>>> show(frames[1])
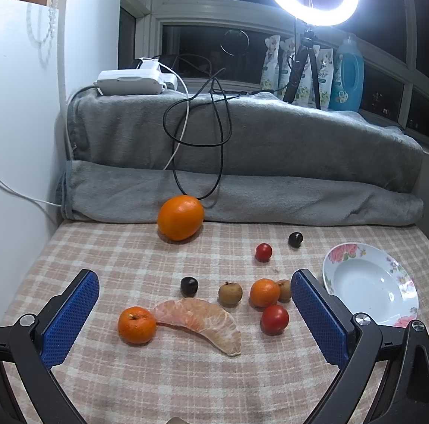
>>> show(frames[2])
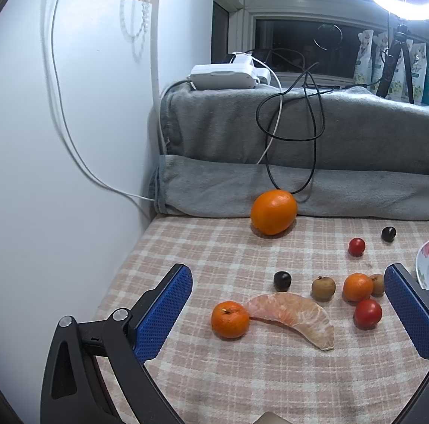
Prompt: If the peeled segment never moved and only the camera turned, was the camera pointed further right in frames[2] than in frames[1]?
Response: no

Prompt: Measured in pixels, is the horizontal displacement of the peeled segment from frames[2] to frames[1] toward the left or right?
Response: left

